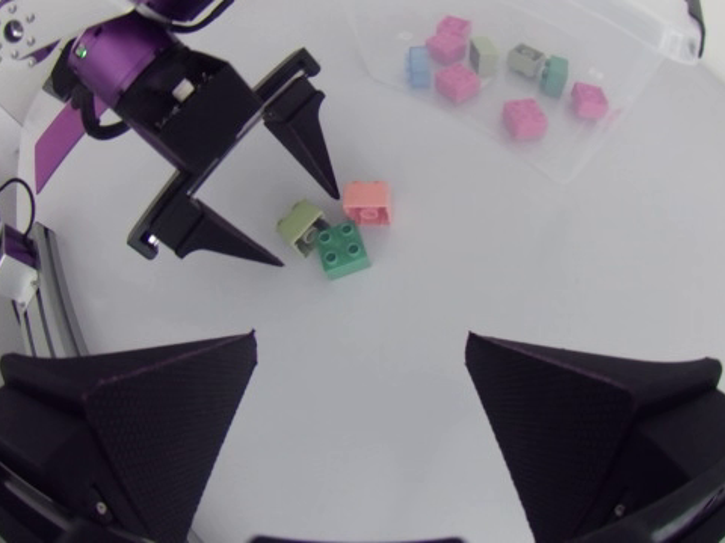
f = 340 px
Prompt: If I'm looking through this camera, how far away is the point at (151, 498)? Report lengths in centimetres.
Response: 4.3

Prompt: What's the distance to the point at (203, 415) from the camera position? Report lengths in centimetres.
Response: 6.6

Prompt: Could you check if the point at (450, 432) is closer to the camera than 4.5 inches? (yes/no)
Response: no

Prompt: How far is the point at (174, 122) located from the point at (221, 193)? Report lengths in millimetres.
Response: 194

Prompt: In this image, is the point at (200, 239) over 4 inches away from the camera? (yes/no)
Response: yes

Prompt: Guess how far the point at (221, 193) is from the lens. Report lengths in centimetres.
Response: 29.7

